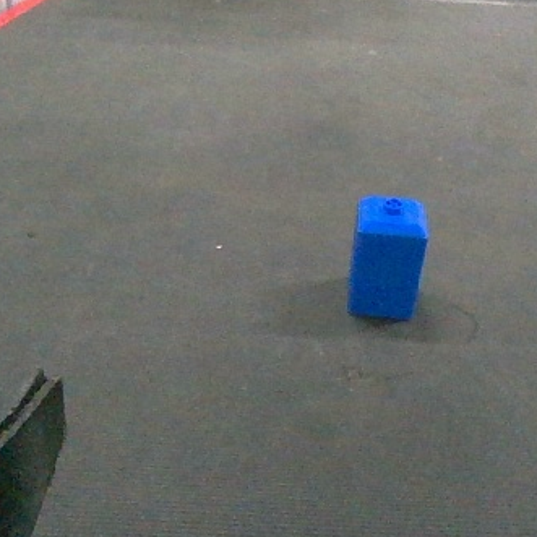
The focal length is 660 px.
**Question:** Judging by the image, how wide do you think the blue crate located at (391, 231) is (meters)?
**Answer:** 0.047 m.

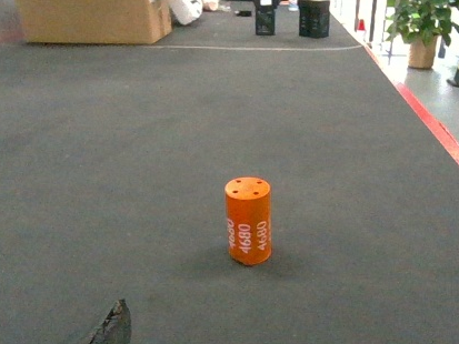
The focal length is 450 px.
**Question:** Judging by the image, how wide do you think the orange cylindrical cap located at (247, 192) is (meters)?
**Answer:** 0.042 m.

